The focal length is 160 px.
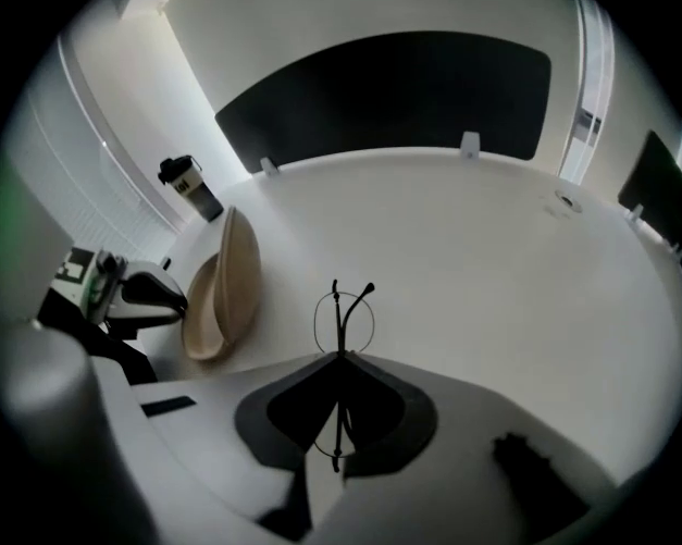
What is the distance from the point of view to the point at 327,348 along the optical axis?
0.137 m

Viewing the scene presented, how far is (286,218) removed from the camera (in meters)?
0.269

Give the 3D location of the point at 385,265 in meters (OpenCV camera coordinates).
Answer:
(0.046, -0.007, 0.166)

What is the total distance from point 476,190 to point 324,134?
33.8cm

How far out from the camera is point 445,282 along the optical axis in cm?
13.9

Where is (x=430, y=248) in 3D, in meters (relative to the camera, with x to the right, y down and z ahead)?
(0.097, -0.026, 0.163)

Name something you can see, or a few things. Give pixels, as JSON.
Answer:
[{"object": "glasses", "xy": [342, 318]}]

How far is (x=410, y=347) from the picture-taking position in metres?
0.119

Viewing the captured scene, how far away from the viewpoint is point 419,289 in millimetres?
143

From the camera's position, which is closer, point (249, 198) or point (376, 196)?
point (376, 196)

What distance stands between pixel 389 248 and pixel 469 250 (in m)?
0.088

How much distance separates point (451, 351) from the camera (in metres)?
0.108

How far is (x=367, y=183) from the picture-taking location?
26.6 cm

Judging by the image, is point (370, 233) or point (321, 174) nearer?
point (370, 233)

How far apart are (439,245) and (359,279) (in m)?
0.097

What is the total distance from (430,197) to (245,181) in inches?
23.98

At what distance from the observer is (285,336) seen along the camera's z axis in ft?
0.499

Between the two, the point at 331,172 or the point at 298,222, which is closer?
the point at 298,222
